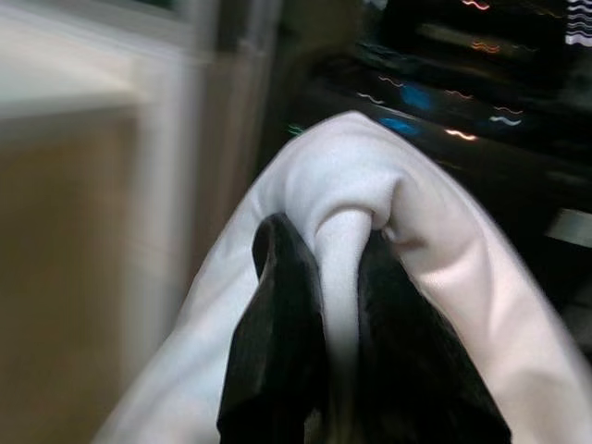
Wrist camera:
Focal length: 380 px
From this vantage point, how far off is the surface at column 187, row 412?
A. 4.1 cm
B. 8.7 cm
B
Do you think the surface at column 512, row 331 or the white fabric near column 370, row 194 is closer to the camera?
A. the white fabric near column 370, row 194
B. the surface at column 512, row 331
A
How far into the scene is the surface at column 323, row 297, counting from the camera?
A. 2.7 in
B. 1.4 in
A
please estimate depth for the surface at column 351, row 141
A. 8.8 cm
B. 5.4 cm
A
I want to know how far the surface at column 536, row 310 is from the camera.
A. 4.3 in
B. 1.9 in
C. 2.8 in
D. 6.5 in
A
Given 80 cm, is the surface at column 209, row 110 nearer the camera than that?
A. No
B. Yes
B
